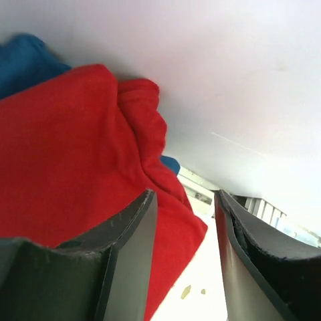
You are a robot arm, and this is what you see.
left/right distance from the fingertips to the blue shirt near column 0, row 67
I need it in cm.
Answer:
left 12.7 centimeters
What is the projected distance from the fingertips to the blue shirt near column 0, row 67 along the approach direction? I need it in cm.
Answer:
approximately 8.4 centimeters
